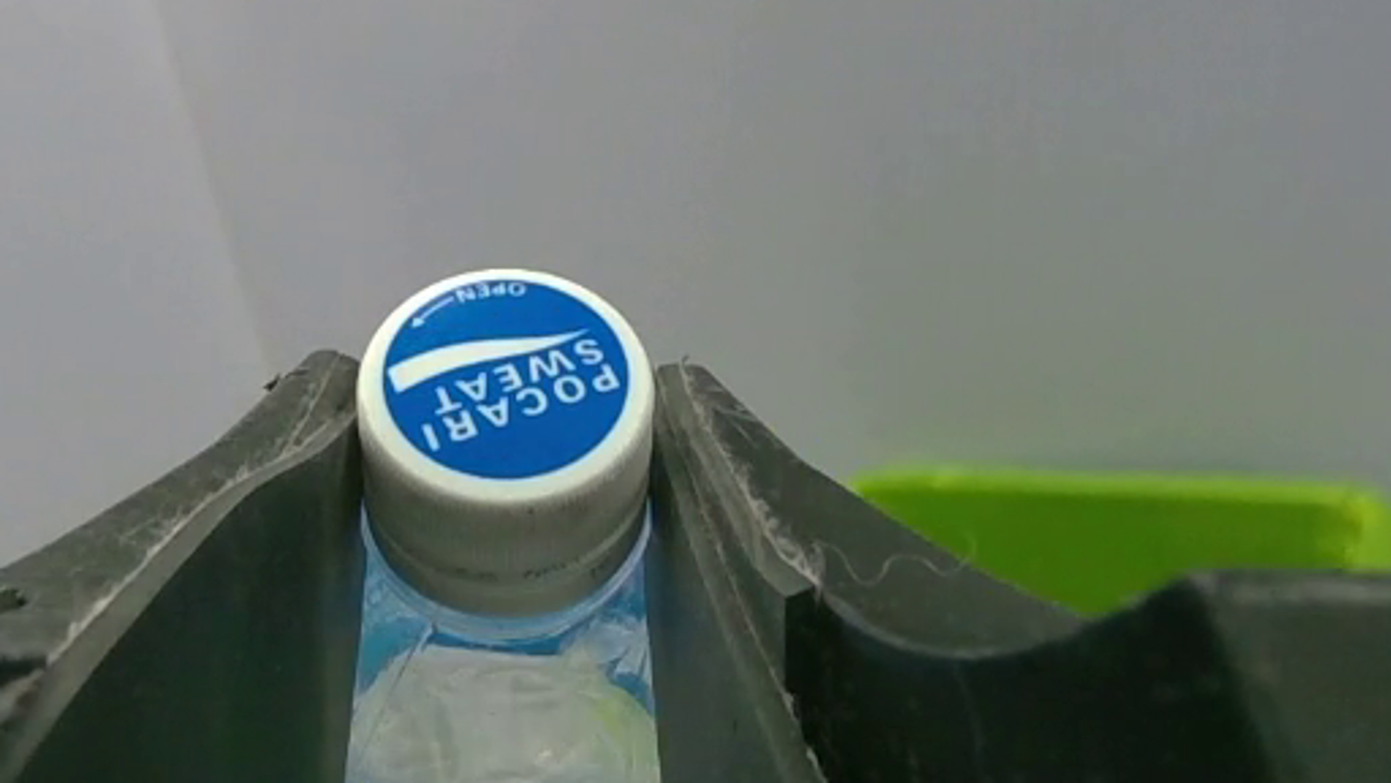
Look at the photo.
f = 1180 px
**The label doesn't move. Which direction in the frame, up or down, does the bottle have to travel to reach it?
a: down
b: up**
b

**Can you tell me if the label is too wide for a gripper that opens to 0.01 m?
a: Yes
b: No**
a

